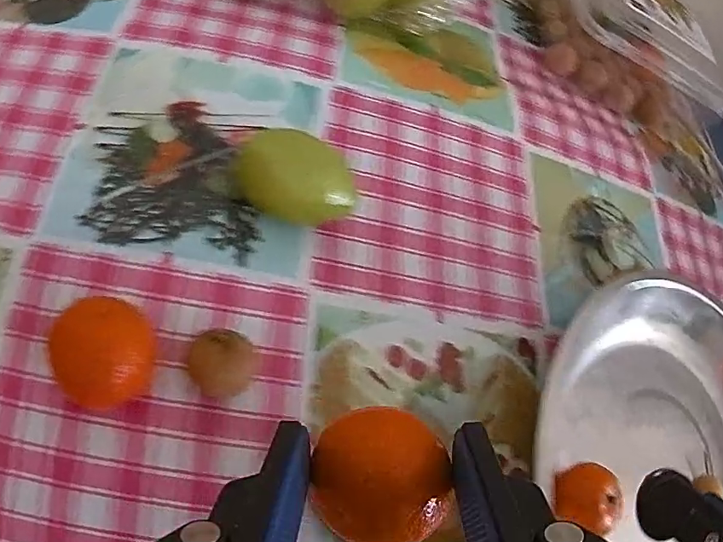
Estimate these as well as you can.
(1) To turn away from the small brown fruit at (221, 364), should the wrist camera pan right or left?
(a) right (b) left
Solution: (a) right
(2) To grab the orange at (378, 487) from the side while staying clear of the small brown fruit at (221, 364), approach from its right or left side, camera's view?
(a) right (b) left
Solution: (a) right
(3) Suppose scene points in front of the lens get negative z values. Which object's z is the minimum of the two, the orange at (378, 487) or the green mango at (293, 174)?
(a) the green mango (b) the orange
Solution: (a) the green mango
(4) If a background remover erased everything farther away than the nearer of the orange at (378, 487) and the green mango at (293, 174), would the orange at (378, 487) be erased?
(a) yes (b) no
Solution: (b) no
